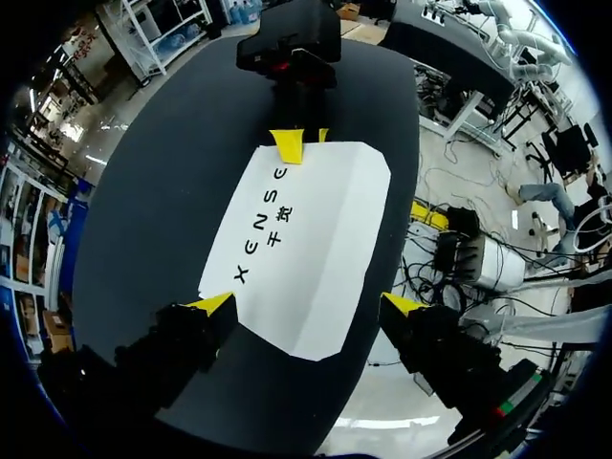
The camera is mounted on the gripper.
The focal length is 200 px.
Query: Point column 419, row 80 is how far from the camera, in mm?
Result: Approximately 1241 mm.
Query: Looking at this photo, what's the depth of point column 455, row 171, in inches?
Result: Approximately 43.0 in.
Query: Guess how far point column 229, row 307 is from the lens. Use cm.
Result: Approximately 9.3 cm.
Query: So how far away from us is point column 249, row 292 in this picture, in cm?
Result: Approximately 16.0 cm.
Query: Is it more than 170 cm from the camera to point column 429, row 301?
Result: No.
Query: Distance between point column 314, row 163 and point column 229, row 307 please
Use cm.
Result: Approximately 13.8 cm.
